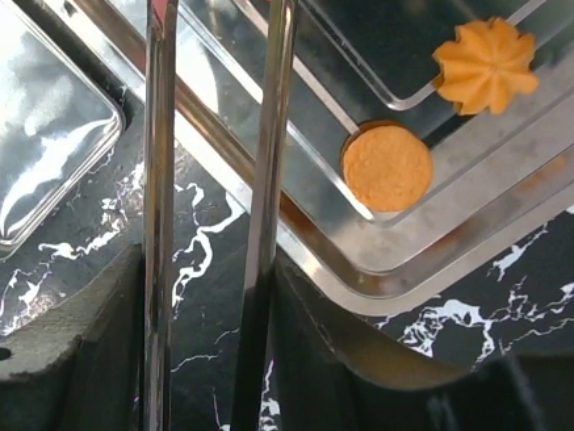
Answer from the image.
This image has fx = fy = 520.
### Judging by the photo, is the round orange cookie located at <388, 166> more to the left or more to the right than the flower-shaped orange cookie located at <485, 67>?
left

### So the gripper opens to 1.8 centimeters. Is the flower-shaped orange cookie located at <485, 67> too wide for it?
yes

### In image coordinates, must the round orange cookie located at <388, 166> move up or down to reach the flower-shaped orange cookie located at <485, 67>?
up

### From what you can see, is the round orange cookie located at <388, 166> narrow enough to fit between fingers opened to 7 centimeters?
yes

